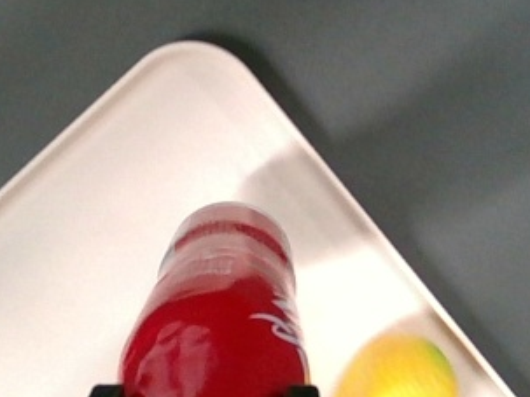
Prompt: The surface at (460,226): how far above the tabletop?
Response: Its height is 0mm.

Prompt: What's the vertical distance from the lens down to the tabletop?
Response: The camera is at 295mm.

